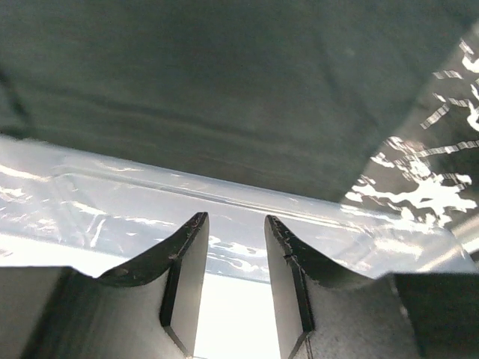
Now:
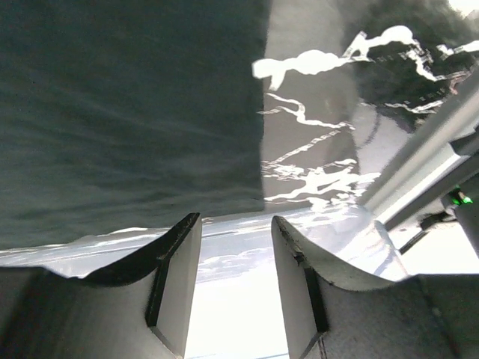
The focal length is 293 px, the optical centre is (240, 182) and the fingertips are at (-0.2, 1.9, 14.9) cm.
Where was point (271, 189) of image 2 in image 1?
[388, 183]
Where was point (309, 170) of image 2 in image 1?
[431, 175]
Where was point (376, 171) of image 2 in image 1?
[474, 201]
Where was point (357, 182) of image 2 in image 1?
[453, 207]
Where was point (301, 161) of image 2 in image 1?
[436, 162]
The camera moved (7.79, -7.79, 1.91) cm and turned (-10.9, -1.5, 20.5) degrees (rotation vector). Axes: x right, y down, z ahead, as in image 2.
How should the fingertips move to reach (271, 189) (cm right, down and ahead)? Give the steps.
Match in image 1: (388, 183)
Lens distortion: small
Corrected for the turn = (388, 183) rotated by (10.9, 1.5, -20.5) degrees = (383, 71)
Parallax in y = 71 - 189 = -118 px
Pixels from centre = 71 - 182 = -111 px
Depth = (focal length * move down - pixels from centre * move ahead) / parallax = (293 * (-7.79) - (-111) * 1.91) / (-118) = (-2282.47 - (-212.01)) / (-118) = -2070.46 / (-118) = 17.5 cm
Right of the camera = (x - centre x) * depth / focal length = (271 - 240) * 17.5 / 293 = 1.9 cm
Down from the camera = (y - centre y) * depth / focal length = (189 - 182) * 17.5 / 293 = 0.4 cm
Offset = (right, down, depth) - fingertips = (1.9, 0.4, 17.5) - (-0.2, 1.9, 14.9) = (2.1, -1.5, 2.6) cm
Between the fingers? no
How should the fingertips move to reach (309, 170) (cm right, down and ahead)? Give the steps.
Match in image 1: (431, 175)
Lens distortion: small
Corrected for the turn = (431, 175) rotated by (10.9, 1.5, -20.5) degrees = (425, 46)
Parallax in y = 46 - 170 = -124 px
Pixels from centre = 46 - 182 = -136 px
Depth = (focal length * move down - pixels from centre * move ahead) / parallax = (293 * (-7.79) - (-136) * 1.91) / (-124) = (-2282.47 - (-259.76)) / (-124) = -2022.71 / (-124) = 16.3 cm
Right of the camera = (x - centre x) * depth / focal length = (309 - 240) * 16.3 / 293 = 3.8 cm
Down from the camera = (y - centre y) * depth / focal length = (170 - 182) * 16.3 / 293 = -0.7 cm
Offset = (right, down, depth) - fingertips = (3.8, -0.7, 16.3) - (-0.2, 1.9, 14.9) = (4.0, -2.6, 1.4) cm
Between the fingers? no
